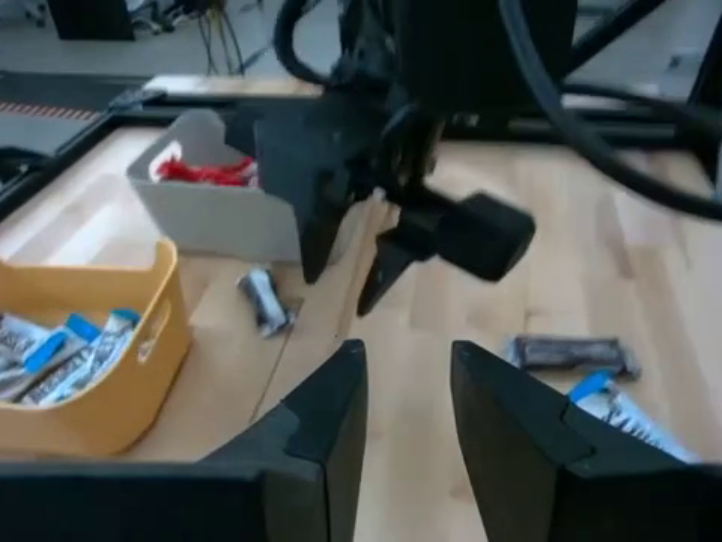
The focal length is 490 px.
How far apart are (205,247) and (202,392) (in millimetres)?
154

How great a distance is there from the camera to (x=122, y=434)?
298 mm

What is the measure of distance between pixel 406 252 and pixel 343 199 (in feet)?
0.198

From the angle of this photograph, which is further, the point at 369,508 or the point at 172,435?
the point at 172,435

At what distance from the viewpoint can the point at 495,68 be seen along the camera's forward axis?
16.1cm

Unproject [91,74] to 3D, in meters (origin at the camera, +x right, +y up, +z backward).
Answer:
(-1.813, 1.319, -3.269)

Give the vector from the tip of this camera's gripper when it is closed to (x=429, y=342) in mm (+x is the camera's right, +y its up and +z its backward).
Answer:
(40, -33, -255)

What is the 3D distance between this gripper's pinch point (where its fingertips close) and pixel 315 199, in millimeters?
123

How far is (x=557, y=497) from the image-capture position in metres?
0.059

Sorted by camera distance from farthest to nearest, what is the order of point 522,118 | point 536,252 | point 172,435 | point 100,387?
point 522,118, point 536,252, point 172,435, point 100,387

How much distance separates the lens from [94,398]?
260 mm

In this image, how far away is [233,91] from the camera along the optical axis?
2.383 ft

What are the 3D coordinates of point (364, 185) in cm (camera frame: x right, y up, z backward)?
(0.2, 3.8, -21.6)

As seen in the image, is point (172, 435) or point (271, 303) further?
point (271, 303)

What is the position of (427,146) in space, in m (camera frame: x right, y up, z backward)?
(0.035, 0.064, -0.253)

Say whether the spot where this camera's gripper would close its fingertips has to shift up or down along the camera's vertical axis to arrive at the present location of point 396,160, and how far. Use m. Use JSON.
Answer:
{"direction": "up", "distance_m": 0.071}

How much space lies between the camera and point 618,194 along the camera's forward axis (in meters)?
0.492

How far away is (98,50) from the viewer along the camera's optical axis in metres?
3.626

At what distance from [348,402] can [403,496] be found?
23.5cm

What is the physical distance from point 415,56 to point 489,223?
100mm

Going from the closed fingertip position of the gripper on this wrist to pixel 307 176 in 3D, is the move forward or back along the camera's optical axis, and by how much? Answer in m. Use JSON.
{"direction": "forward", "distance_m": 0.101}

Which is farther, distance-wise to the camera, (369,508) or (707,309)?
(707,309)

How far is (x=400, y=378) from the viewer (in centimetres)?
34.1

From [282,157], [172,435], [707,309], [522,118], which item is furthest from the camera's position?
[522,118]

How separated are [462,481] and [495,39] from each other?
0.236 metres

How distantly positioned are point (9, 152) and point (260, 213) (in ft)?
1.256

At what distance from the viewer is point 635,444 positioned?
0.062 metres
